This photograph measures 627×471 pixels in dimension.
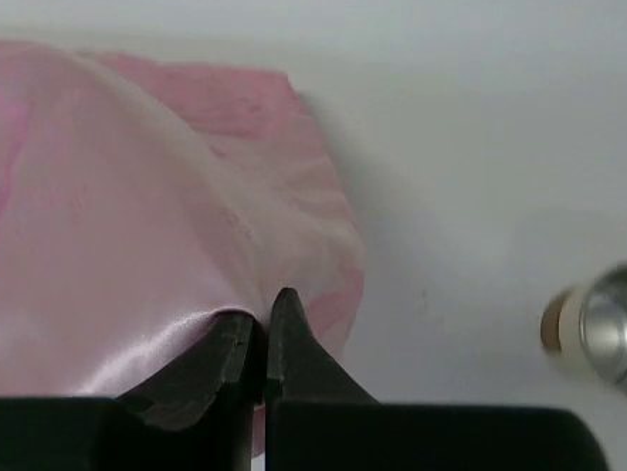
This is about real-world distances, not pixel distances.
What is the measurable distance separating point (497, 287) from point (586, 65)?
18.6 cm

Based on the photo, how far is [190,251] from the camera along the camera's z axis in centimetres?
16.1

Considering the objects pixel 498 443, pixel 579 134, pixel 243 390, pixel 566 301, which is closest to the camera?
pixel 498 443

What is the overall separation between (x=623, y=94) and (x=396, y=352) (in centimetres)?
25.7

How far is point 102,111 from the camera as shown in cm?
21.4

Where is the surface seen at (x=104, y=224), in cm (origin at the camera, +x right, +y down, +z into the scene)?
(-7.2, -0.4, 18.8)

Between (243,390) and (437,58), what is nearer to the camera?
(243,390)

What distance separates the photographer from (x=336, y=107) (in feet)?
1.391

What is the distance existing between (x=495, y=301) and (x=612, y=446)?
0.382ft

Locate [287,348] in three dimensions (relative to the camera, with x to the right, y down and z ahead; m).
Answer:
(-0.005, 0.020, 0.099)

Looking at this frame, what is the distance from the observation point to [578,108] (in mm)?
419

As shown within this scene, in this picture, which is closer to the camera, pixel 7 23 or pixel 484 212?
pixel 484 212

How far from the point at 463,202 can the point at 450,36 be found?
0.134 meters

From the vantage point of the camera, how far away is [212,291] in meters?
0.144

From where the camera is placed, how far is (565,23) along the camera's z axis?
43.4 cm

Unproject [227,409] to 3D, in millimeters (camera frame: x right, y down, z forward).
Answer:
(-11, 22, 71)

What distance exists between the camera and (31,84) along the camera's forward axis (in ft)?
0.747

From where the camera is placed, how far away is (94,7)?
449mm

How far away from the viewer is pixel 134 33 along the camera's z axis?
442mm

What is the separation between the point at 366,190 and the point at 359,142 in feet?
0.124

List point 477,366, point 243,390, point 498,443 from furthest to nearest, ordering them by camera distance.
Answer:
1. point 477,366
2. point 243,390
3. point 498,443

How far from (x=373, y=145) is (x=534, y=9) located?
17.0 centimetres

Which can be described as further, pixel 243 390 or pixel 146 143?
pixel 146 143
